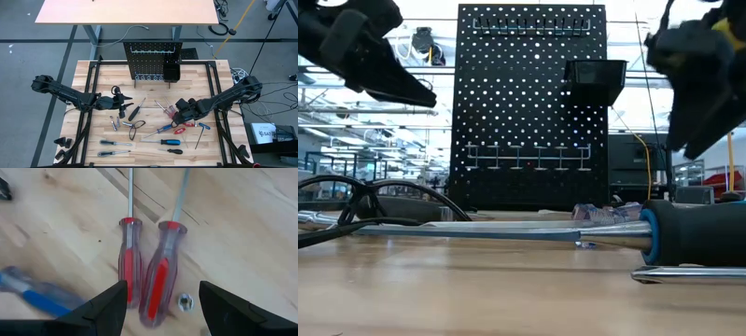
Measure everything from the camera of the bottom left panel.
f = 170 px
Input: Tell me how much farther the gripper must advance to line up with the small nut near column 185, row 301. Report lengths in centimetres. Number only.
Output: 4.4
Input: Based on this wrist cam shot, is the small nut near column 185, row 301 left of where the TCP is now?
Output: nope
